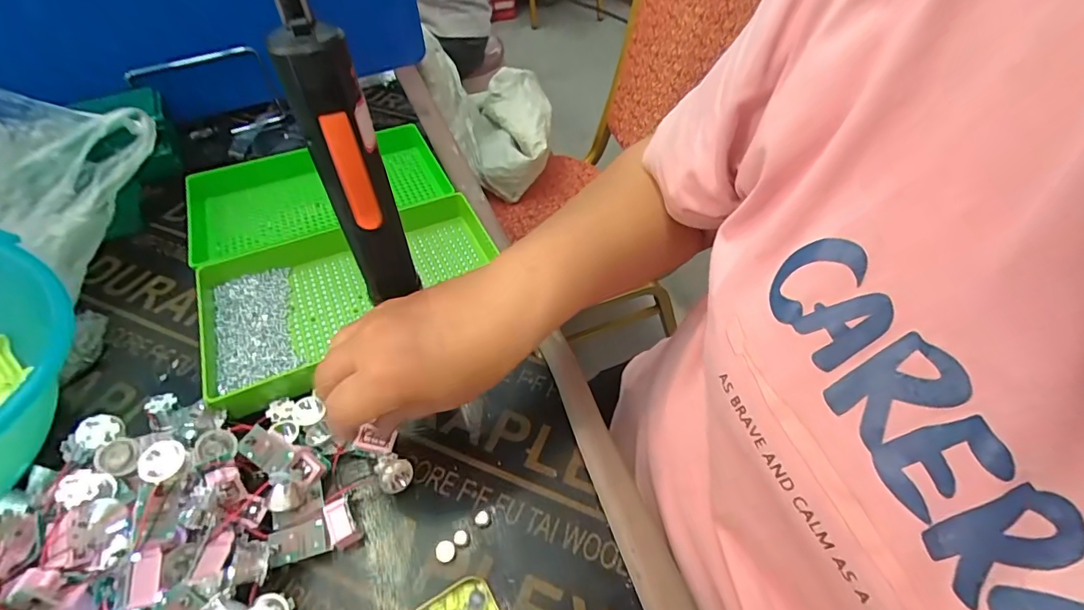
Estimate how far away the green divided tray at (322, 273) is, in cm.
47.3
